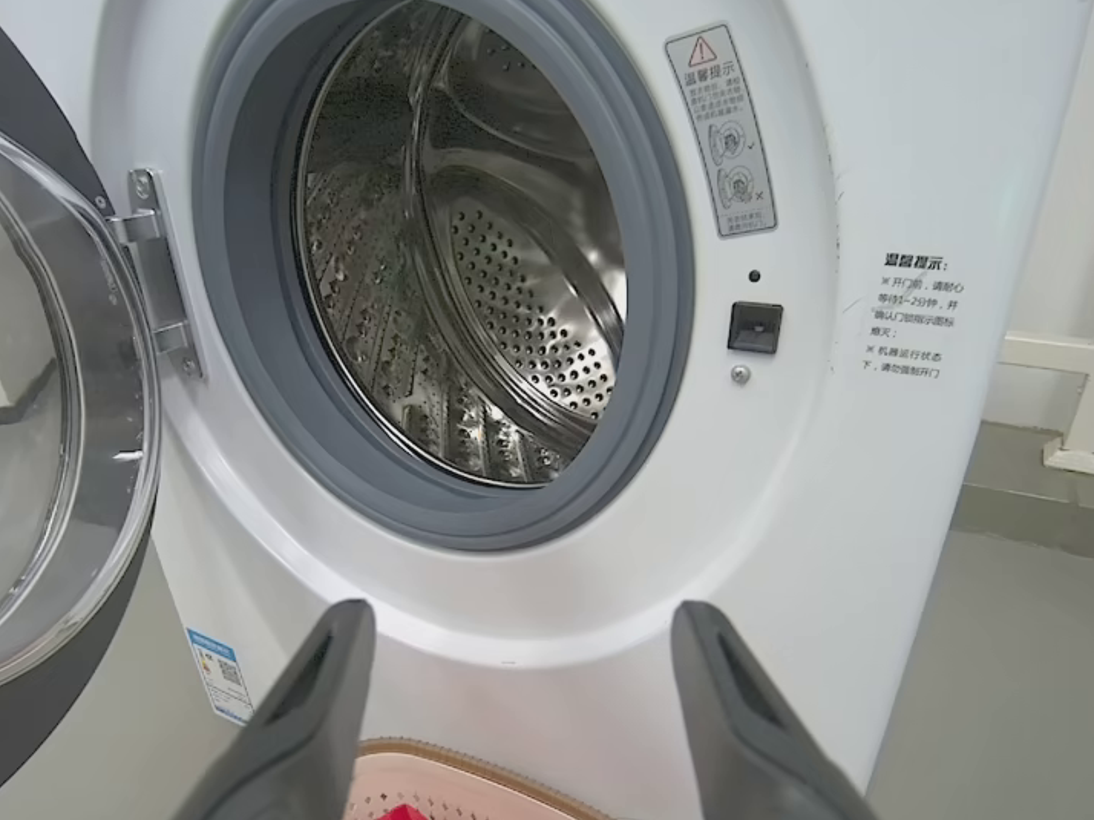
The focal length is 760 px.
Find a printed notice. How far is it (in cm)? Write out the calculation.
Position in the image: (707, 66)
Edge pixels: (696, 30), (754, 232)
Span in the image = sqrt((754 - 696)^2 + (232 - 30)^2) = 210 px
Real span: about 8.1 cm
Distance = focal length * real span / span in the image = 760 * 8.1 / 210 = 29.3 cm
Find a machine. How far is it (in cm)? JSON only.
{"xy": [543, 227], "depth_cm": 71.5}
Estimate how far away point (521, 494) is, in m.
0.481
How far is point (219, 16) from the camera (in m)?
0.395
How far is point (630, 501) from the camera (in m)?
0.406
